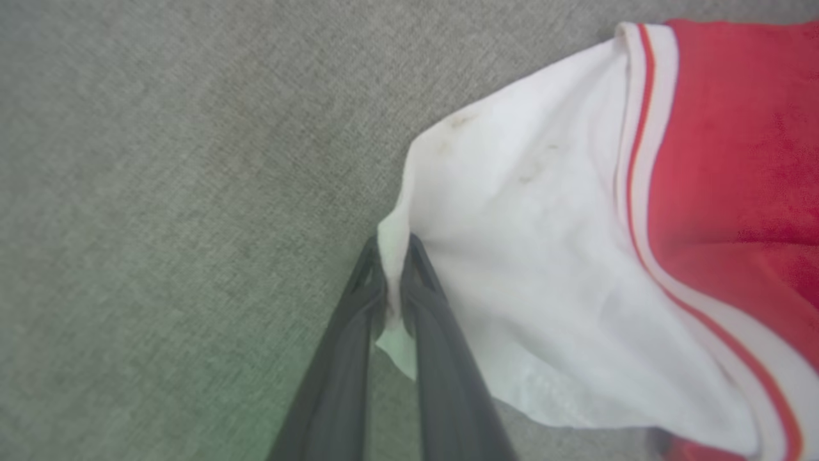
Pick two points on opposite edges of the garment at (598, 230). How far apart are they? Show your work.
Physical size ≈ 12.6 cm
Edge pixels: (598, 45), (598, 426)
Size in the image = 426 − 45 = 381 px
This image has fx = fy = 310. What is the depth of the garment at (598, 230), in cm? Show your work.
Depth = focal length × physical size ÷ size in the image = 310 × 12.6 ÷ 381 = 10.3 cm
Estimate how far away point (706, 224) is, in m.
0.10
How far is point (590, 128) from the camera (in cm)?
9.7
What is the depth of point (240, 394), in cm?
9.1
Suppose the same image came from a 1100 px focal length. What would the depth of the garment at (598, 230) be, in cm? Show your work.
Depth = focal length × physical size ÷ size in the image = 1100 × 12.6 ÷ 381 = 36.4 cm
